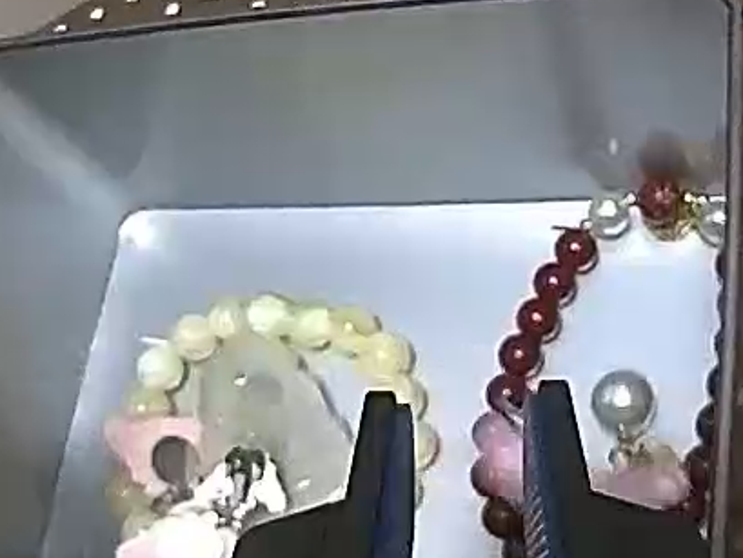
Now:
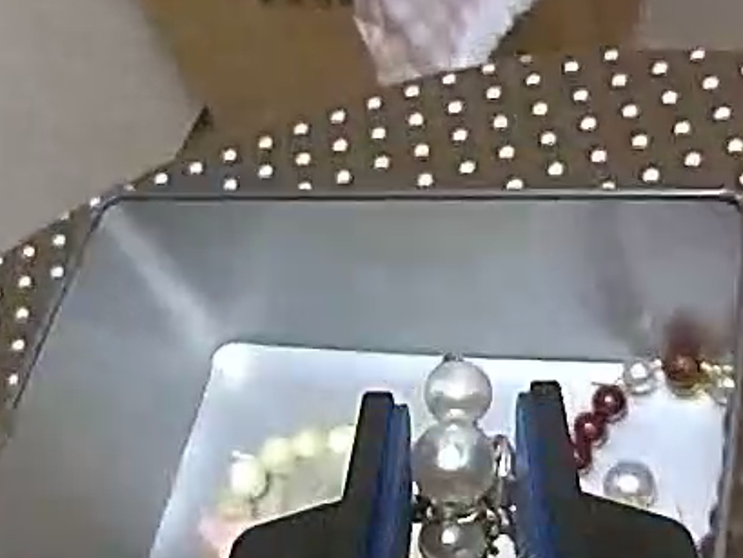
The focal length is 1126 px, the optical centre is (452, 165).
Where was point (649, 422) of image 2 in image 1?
[627, 275]
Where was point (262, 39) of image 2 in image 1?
out of view
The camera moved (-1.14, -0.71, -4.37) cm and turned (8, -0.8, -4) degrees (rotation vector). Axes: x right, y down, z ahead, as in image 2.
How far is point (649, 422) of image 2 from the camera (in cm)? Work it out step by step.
Same point in image 1: (627, 275)
Lens distortion: too large to triangulate
Depth ≈ 24.9 cm
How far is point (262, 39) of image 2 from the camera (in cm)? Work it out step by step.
Same point in image 1: out of view, so can't triangulate
Depth ≈ 118.5 cm
